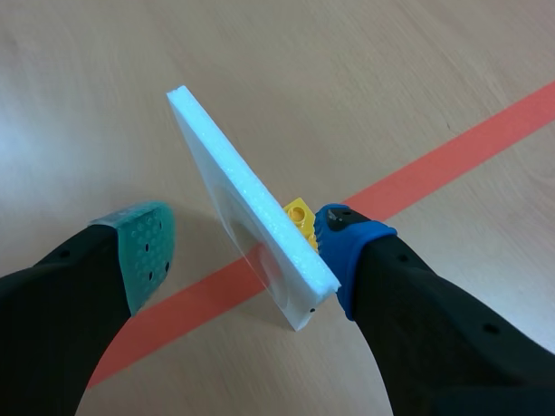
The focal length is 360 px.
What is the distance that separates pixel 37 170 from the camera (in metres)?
0.208

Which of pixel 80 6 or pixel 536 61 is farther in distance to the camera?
pixel 80 6

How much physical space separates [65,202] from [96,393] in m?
0.103

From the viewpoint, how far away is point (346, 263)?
0.399 feet

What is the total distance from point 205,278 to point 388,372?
106 mm

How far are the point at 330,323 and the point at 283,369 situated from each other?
31 mm

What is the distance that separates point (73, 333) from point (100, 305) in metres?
0.012

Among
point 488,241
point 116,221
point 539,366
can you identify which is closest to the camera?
point 539,366

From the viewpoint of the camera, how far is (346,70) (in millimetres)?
217

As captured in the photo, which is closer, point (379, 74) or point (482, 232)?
point (482, 232)

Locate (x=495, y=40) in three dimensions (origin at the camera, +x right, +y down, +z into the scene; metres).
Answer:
(0.137, -0.105, 0.218)

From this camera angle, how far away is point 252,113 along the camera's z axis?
21.1 centimetres

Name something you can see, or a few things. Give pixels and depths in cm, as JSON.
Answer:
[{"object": "small yellow brick", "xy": [299, 214], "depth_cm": 18.3}]

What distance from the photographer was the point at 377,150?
19.9cm

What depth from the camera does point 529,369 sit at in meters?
0.061

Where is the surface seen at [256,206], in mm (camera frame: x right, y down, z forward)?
(-5, 0, 84)

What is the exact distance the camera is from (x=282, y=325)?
0.173m

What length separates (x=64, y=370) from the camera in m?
0.085
